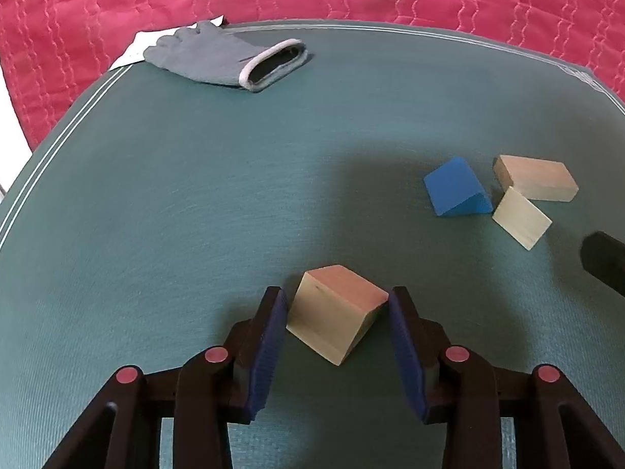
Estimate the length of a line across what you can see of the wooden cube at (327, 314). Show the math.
Physical size ~ 3.6 cm
Opposite edges: (307, 345), (355, 273)
Size in pixels = sqrt((355 - 307)**2 + (345 - 273)**2) = 87 px
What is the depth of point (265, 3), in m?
0.37
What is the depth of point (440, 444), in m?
0.09
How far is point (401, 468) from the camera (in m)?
0.09
